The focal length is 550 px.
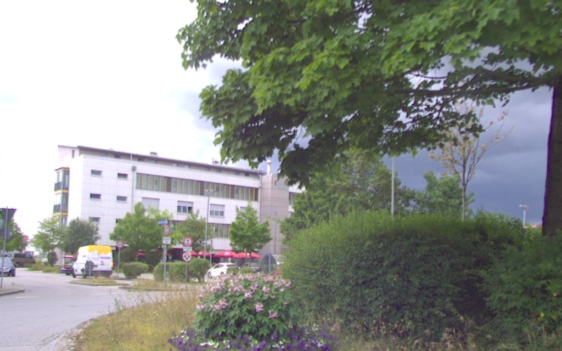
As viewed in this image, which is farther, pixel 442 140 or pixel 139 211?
pixel 139 211

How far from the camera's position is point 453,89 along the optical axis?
619 centimetres

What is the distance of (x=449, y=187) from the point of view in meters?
33.3

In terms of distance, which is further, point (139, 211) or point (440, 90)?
point (139, 211)

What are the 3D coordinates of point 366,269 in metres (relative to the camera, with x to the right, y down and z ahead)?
(0.96, 1.03, 6.18)

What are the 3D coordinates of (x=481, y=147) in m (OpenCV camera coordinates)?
(4.58, -0.60, 12.98)

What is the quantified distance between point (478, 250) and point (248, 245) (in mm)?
38964

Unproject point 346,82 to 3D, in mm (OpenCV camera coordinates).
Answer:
(439, -616, 3863)

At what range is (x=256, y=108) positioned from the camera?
5206mm

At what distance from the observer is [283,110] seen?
565cm

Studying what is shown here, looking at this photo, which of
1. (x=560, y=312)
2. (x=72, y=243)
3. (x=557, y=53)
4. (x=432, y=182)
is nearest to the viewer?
(x=557, y=53)

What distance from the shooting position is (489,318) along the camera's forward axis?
7.02 m

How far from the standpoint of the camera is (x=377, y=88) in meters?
4.32

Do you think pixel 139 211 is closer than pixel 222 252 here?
Yes

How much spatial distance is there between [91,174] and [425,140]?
6598 cm

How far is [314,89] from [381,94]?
0.52 metres

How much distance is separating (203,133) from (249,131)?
0.49 meters

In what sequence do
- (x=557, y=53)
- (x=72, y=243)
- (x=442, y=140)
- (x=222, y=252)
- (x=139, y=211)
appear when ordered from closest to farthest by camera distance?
(x=557, y=53) < (x=442, y=140) < (x=72, y=243) < (x=139, y=211) < (x=222, y=252)

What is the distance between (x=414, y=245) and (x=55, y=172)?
7015 centimetres

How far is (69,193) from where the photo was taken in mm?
67012

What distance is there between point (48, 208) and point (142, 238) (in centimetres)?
2340

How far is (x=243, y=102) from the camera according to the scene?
5.32 meters

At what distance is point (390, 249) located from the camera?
6.33 metres
